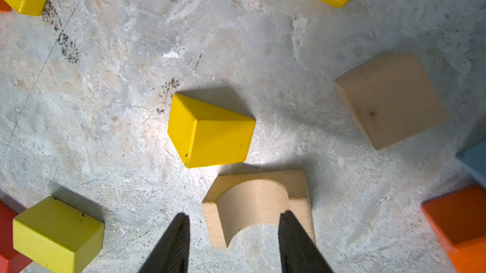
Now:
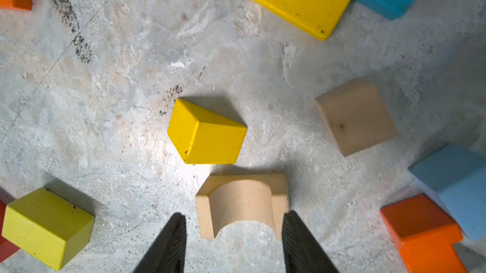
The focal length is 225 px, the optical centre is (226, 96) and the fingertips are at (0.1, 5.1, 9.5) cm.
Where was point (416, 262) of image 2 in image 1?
[473, 272]
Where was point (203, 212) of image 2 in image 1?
[212, 220]
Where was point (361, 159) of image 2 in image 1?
[395, 148]
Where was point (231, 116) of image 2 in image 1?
[236, 108]
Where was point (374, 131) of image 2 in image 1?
[413, 116]
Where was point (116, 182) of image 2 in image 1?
[121, 187]
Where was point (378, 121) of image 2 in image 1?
[418, 103]
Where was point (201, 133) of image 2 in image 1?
[201, 133]
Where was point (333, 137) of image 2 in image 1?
[359, 124]
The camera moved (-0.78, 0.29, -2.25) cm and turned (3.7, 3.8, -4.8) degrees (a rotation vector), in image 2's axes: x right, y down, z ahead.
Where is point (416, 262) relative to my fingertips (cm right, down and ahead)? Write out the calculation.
Same point in image 1: (473, 272)
Lens distortion: small
Corrected for the turn = (473, 272) rotated by (-3.7, -3.8, 4.8) degrees = (439, 303)
Disparity in y = 303 - 262 = 41 px
Pixels from centre = 303 - 96 = 207 px
Depth = (focal length * move down - pixels from centre * move ahead) / disparity = (225 * 0.29 - 207 * (-2.25)) / 41 = (65.25 - (-465.75)) / 41 = 531 / 41 = 13.0 cm
Right of the camera: about 11.0 cm
Down from the camera: about 9.0 cm
Offset = (right, down, depth) - fingertips = (11.0, 9.0, 13.0) - (0.1, 5.1, 9.5) = (10.9, 3.9, 3.5) cm
Between the fingers? no
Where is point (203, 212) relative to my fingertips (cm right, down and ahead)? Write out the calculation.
Same point in image 1: (212, 220)
Lens distortion: small
Corrected for the turn = (212, 220) rotated by (-3.7, -3.8, 4.8) degrees = (185, 238)
Disparity in y = 238 - 212 = 26 px
Pixels from centre = 238 - 96 = 142 px
Depth = (focal length * move down - pixels from centre * move ahead) / disparity = (225 * 0.29 - 142 * (-2.25)) / 26 = (65.25 - (-319.5)) / 26 = 384.75 / 26 = 14.8 cm
Right of the camera: about -1.5 cm
Down from the camera: about 7.1 cm
Offset = (right, down, depth) - fingertips = (-1.5, 7.1, 14.8) - (0.1, 5.1, 9.5) = (-1.6, 2.0, 5.3) cm
Between the fingers? no
